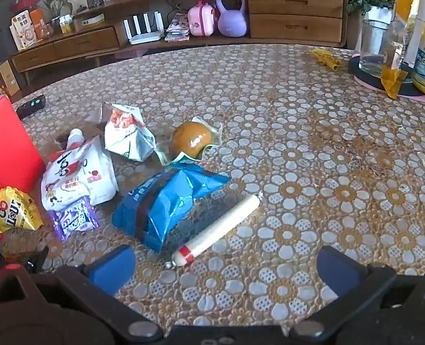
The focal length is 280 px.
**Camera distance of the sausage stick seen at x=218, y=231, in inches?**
8.0

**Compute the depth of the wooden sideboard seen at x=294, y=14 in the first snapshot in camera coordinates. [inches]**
49.7

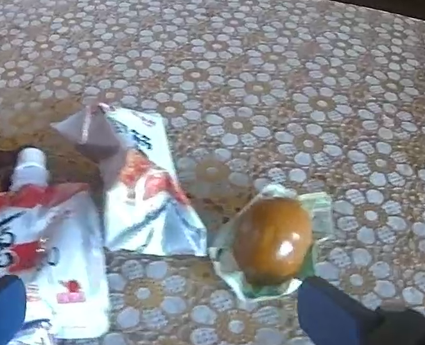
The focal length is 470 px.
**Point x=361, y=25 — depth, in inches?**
16.5

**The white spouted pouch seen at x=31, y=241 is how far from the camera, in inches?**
8.3

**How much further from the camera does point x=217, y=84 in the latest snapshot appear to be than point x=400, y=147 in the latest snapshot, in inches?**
1.8

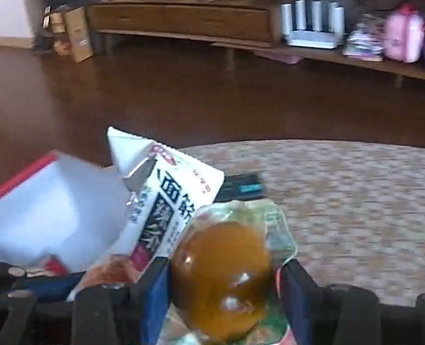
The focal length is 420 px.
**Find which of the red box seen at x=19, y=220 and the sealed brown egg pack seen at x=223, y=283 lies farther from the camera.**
red box

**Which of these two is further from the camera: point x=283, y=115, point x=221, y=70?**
point x=221, y=70

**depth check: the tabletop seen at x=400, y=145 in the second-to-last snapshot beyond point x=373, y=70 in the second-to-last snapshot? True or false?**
false

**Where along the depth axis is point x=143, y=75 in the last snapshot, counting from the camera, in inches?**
84.3

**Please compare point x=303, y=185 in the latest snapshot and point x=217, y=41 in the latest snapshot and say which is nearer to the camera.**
point x=303, y=185 in the latest snapshot

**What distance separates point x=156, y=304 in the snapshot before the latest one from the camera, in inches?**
8.9

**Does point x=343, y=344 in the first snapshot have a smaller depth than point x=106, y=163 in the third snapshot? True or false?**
true

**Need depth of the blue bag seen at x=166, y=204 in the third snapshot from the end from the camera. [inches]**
7.7

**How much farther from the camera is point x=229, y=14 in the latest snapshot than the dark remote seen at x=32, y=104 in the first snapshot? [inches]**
54.4

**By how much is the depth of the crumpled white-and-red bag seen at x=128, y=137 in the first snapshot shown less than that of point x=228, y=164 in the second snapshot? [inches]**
1.6

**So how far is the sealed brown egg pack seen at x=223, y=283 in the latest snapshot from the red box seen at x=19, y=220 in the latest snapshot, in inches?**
14.0

